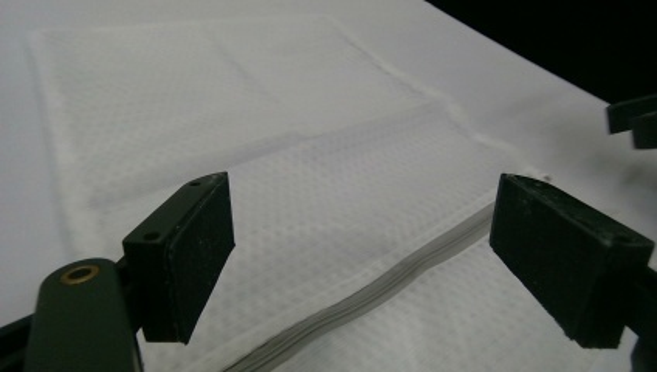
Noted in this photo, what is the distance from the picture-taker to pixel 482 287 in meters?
0.19

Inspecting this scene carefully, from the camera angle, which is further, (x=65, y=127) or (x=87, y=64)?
(x=87, y=64)

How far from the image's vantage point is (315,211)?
20.6 cm

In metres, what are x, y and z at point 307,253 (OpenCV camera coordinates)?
(-0.011, 0.038, 0.186)

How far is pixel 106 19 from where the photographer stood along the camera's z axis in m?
0.31

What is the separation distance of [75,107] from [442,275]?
0.26m

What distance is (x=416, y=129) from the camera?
285 millimetres

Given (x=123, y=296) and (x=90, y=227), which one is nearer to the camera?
(x=123, y=296)

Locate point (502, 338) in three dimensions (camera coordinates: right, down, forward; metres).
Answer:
(0.092, 0.081, 0.175)

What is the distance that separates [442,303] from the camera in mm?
182

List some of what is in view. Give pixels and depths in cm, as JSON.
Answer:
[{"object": "zipper", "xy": [372, 292], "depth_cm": 17.8}]

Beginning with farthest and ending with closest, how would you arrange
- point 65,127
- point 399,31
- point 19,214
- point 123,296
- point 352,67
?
point 399,31
point 352,67
point 65,127
point 19,214
point 123,296

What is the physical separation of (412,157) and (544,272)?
183mm

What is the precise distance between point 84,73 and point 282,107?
0.15 m

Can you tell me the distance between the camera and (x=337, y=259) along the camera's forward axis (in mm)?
187

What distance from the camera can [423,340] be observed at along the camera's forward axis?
166mm

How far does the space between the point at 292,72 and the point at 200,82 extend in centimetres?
8.2

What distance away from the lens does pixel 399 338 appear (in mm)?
164
